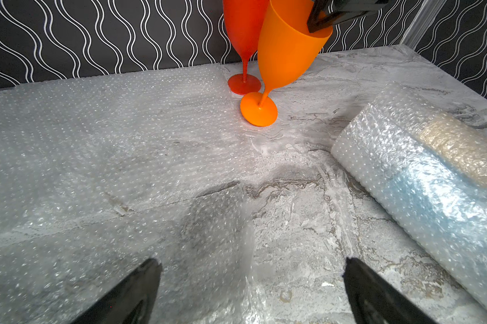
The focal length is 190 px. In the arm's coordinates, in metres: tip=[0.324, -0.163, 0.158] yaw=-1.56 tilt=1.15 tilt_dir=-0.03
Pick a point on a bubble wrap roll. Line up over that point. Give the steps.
Bubble wrap roll: at (444, 190)
Spot straight below the gripper: (242, 302)
Offset right in the image ≈ 0.216 m
Offset up in the image ≈ 0.090 m
Image right, in the arm's axes = (cos(yaw), sin(yaw)) = (cos(-1.56), sin(-1.56)) = (0.011, -1.000)
Image up, in the arm's axes = (-sin(yaw), cos(yaw)) = (1.000, 0.011)
Move = offset right × image right + offset up × image up = 0.216 × (0.011, -1.000) + 0.090 × (1.000, 0.011) = (0.092, -0.215) m
New position = tip + move = (0.324, -0.163) + (0.092, -0.215) = (0.416, -0.378) m
Length of the move = √(0.092² + (-0.215)²) = 0.234 m
Lined up to begin with (within 0.02 m)? 0.234 ≥ 0.02, so no
